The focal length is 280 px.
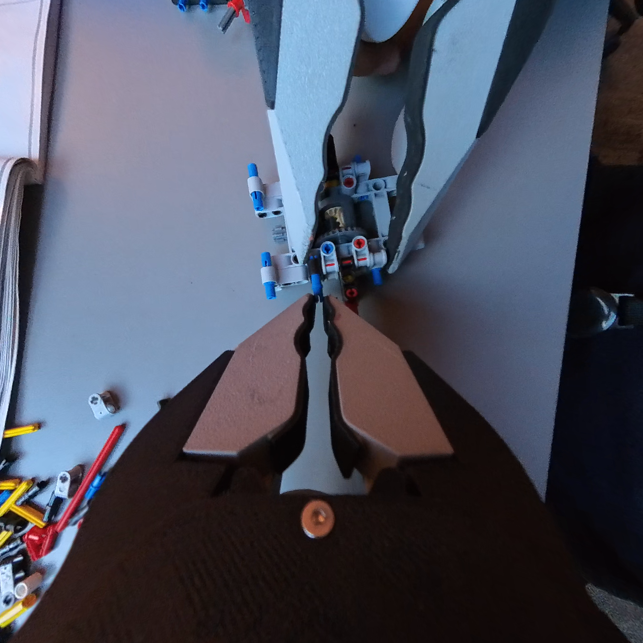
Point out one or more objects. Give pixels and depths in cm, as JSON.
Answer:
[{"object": "blue pin", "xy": [315, 283], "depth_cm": 13.9}, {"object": "grey gear assembly", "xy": [351, 223], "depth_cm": 14.4}]

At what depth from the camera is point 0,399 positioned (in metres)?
0.165

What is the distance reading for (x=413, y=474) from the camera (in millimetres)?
60

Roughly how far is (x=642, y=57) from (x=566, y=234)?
4.480 feet

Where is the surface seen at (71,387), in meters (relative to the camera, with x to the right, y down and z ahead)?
(-0.151, 0.040, 0.167)

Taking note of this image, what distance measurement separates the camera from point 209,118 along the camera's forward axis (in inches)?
7.29

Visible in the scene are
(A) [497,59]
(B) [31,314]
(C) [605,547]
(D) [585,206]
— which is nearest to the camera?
(A) [497,59]

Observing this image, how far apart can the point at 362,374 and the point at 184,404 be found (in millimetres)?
51

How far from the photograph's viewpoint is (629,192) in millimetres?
242

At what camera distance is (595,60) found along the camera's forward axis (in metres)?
0.169

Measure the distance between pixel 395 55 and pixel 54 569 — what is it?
0.329 m

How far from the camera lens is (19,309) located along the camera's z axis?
17.7 cm

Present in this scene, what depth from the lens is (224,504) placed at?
51 mm

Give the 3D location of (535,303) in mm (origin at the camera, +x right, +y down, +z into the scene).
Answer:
(118, -10, 153)

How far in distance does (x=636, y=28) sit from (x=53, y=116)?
1.571m

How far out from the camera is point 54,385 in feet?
0.552

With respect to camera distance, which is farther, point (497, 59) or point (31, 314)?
point (31, 314)
